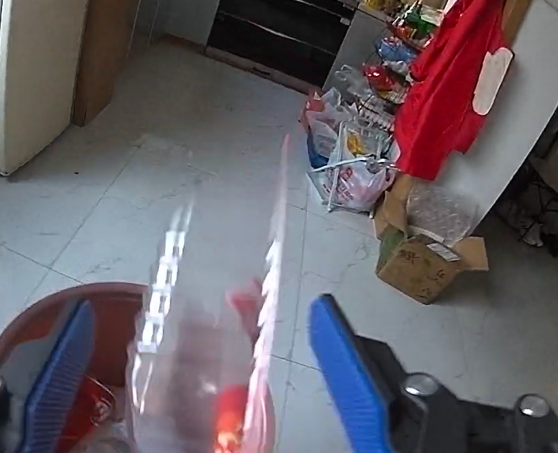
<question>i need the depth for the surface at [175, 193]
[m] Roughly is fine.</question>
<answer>1.65 meters</answer>
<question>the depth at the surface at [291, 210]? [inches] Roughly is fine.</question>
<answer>74 inches</answer>
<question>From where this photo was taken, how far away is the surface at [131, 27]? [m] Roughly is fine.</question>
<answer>2.04 meters</answer>
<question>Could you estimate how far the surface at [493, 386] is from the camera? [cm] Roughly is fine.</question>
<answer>156 centimeters</answer>
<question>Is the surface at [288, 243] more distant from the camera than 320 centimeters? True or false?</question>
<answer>false</answer>
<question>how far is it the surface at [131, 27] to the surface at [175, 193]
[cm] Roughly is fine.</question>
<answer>113 centimeters</answer>
